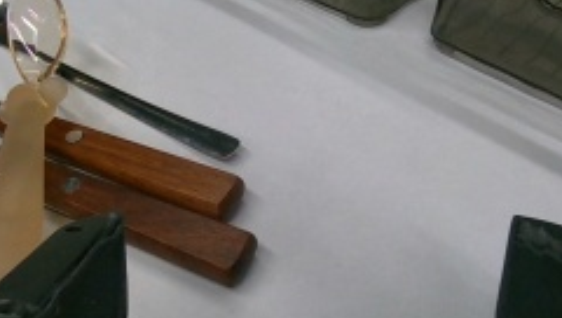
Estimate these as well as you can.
[request] In this photo, does the wooden-handled knife at pixel <118, 162> lie less than 30 cm from the point the shot was taken from?
Options: No | Yes
[reply] Yes
[request] In this photo, does pixel <420, 192> lie less than 8 cm from the point the shot was taken from?
Options: No | Yes
[reply] No
[request] In this photo, does the translucent plastic spoon at pixel <17, 192> lie less than 6 cm from the point the shot was taken from?
Options: Yes | No
[reply] No
[request] In this photo, does pixel <50, 309> lie less than 3 cm from the point the shot was taken from?
Options: Yes | No
[reply] No
[request] In this photo, does pixel <544, 211> lie less than 7 cm from the point the shot was taken from?
Options: Yes | No
[reply] No
